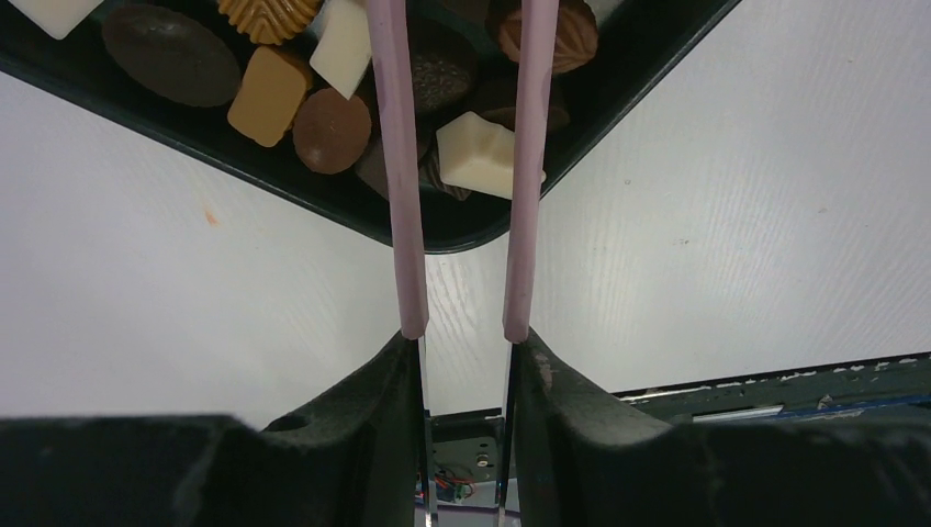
Query: Considering only straight-line distance, is the black tray located at (x=651, y=27) within 7 cm of the gripper's fingertips? Return a boolean.
Result: False
Query: Along the horizontal axis of the image, is the cream-white chocolate located at (x=473, y=139) left or right of the black tray located at (x=651, y=27)?
Result: Left
Query: Does the gripper undershoot the cream-white chocolate located at (x=473, y=139) with its fingertips when it advances 2 cm in its pointing direction? Return a boolean.
Result: True
